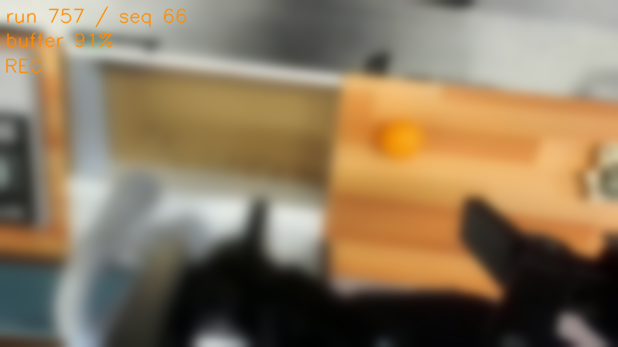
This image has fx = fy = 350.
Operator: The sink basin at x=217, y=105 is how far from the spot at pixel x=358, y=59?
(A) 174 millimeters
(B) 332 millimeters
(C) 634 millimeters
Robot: C
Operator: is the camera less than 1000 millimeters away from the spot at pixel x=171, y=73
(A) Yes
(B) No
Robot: A
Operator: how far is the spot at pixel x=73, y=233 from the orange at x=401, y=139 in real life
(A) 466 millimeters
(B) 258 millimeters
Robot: A
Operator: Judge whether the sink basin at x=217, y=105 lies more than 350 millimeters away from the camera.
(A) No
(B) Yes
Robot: B
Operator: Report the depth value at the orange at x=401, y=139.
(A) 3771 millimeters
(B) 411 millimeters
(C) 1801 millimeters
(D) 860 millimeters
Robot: B
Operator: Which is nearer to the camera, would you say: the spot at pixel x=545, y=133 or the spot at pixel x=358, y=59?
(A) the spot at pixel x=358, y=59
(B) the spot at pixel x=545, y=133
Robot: B
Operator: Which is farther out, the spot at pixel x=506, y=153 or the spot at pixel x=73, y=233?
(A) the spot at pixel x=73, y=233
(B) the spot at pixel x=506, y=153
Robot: A
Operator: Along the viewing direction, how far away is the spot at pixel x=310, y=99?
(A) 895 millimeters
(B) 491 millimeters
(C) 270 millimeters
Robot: B
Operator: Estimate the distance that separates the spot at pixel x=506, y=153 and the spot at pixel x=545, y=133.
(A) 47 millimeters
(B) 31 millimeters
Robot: A
